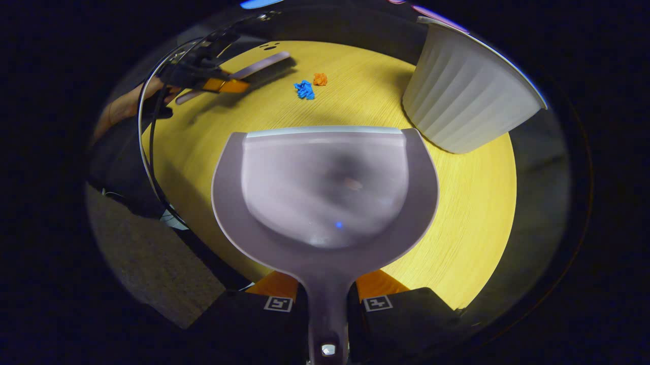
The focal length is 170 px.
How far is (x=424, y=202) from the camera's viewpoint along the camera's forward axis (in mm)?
128

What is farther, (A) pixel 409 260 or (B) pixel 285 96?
(B) pixel 285 96

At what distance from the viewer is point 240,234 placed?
0.12 m

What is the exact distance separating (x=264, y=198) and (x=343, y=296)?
0.13 meters

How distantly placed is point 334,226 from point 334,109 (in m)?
0.21

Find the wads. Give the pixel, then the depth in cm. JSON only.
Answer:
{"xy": [304, 89], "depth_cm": 24.0}

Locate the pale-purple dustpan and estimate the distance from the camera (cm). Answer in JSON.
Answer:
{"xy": [325, 192], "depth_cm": 16.3}

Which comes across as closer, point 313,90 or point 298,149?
point 298,149

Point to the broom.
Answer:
(259, 65)

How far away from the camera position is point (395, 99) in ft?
0.84

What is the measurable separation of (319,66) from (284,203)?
0.39 meters

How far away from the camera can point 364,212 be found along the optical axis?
0.16m

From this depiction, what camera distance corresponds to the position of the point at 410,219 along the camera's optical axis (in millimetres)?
132

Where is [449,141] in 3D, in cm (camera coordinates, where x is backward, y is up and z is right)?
(-18.5, 7.7, 18.8)

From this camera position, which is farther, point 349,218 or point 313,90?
point 313,90

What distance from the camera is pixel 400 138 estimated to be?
0.545 ft

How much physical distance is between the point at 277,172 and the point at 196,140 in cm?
23.3

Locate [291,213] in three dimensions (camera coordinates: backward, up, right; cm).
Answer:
(-15.7, -3.1, -3.4)

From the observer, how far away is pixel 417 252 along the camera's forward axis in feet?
0.56

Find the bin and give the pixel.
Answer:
(462, 96)

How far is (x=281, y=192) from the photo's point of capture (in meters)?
0.16
